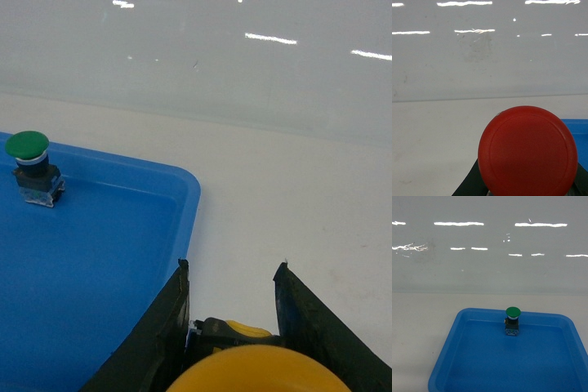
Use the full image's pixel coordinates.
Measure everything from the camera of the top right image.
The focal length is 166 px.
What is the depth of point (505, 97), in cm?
54.7
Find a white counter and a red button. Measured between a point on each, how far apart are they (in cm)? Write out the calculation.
White counter: at (425, 135), depth ~ 42.2 cm
Red button: at (527, 154), depth ~ 6.3 cm
Offset across the image ~ 22.6 cm
Depth offset = 42.2 - 6.3 = 35.9 cm
Distance = sqrt(offset across the image**2 + depth offset**2) = sqrt(22.6**2 + 35.9**2) = 42.4 cm
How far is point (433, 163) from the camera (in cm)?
36.5
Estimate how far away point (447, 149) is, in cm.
39.0
